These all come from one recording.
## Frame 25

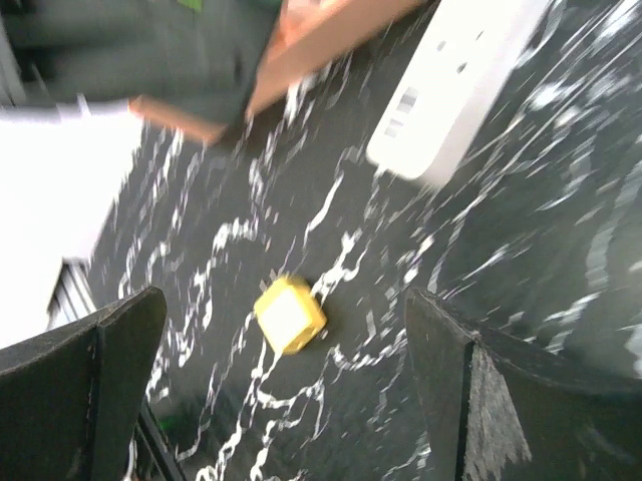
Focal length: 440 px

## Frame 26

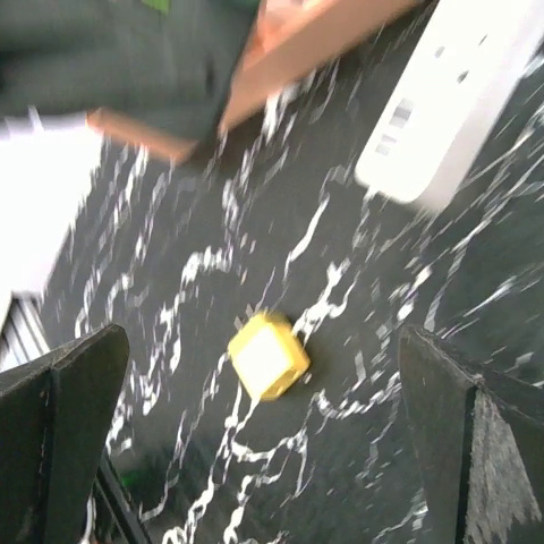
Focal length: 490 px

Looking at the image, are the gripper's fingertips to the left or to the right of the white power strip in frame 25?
left
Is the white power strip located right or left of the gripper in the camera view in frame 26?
right
